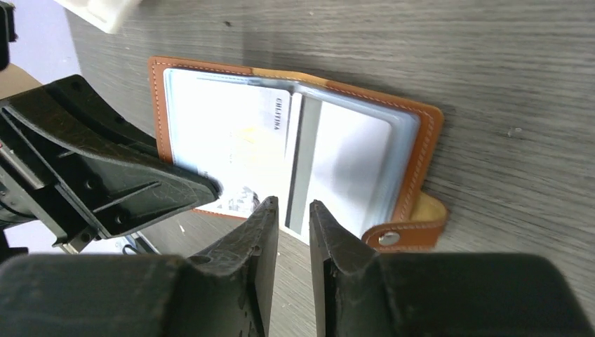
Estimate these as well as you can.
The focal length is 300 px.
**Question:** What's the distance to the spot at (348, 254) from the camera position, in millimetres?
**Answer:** 79 millimetres

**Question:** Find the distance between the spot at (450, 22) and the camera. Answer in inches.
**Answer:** 4.7 inches

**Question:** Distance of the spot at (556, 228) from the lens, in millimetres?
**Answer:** 115 millimetres

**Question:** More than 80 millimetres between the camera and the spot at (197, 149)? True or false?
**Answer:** True

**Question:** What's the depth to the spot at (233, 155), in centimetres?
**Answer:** 17.8 centimetres

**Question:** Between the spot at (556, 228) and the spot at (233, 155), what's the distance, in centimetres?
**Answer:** 15.4 centimetres

